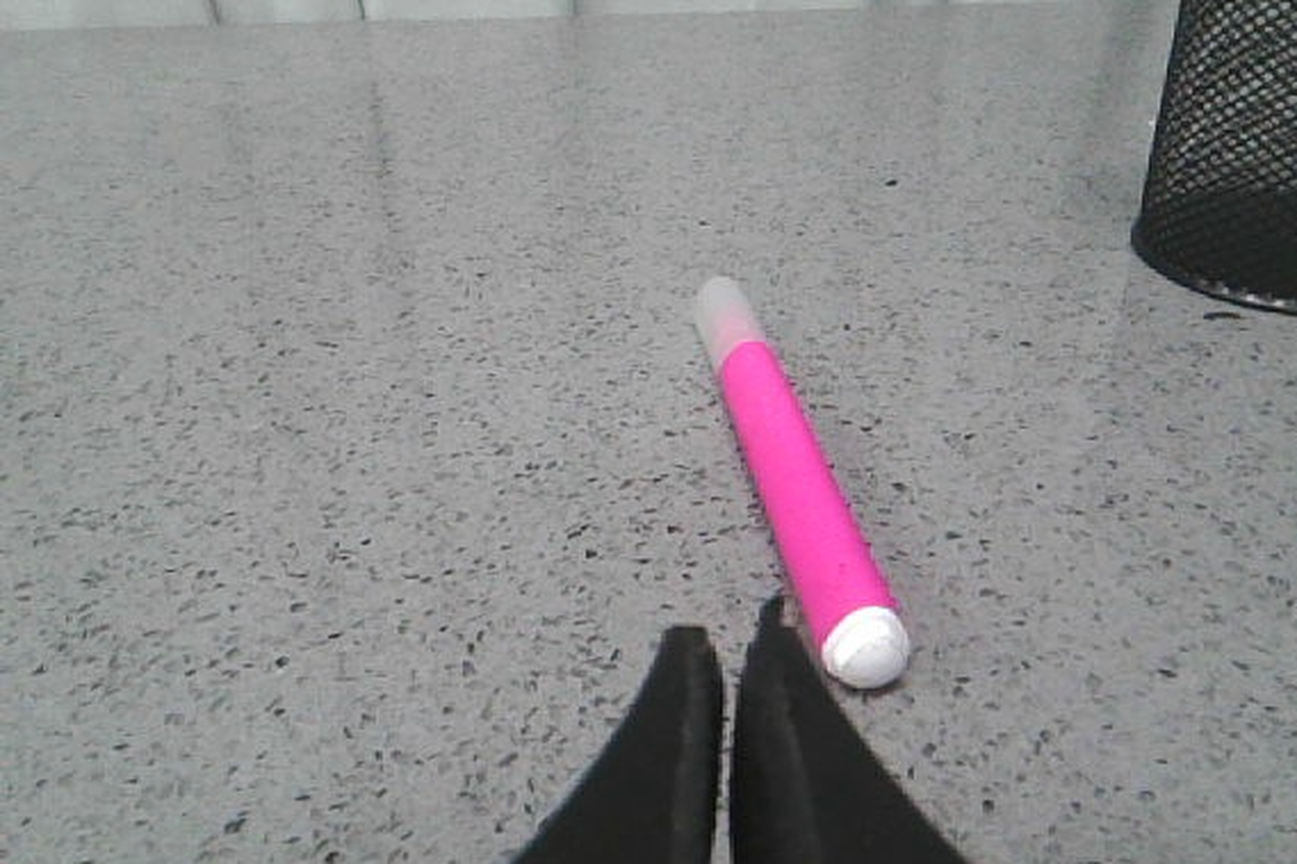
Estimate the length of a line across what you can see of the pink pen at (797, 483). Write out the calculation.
Physical size ≈ 1.5 cm
Edges: (759, 498), (831, 470)
Size in the image = √((831 - 759)² + (498 - 470)²) = 77 px
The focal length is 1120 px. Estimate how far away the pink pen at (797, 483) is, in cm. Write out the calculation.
Depth = focal length × physical size / size in the image = 1120 × 1.5 / 77 = 21.8 cm
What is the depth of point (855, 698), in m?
0.189
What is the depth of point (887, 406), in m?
0.263
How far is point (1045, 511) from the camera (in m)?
0.229
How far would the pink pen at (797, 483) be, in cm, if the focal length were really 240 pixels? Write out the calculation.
Depth = focal length × physical size / size in the image = 240 × 1.5 / 77 = 4.7 cm
